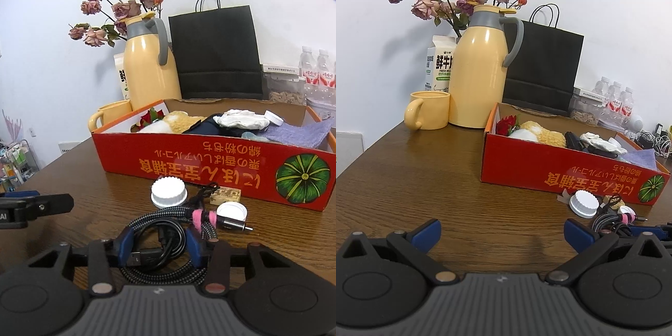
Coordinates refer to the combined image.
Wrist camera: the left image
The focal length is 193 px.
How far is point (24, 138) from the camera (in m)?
1.440
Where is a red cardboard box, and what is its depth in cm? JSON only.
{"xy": [211, 165], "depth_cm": 20.2}
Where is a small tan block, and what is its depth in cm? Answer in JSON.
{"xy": [226, 195], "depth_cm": 19.4}
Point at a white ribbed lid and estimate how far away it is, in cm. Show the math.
Pixel: (169, 193)
Edges: (151, 194), (186, 189)
Size in the image = √((186 − 151)² + (194 − 189)²) = 35 px
Physical size ≈ 3.9 cm
Depth = focal length × physical size ÷ size in the image = 193 × 3.9 ÷ 35 = 21.5 cm
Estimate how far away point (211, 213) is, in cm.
16.7
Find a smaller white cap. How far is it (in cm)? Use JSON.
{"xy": [232, 210], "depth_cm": 17.6}
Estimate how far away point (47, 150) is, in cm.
133.3
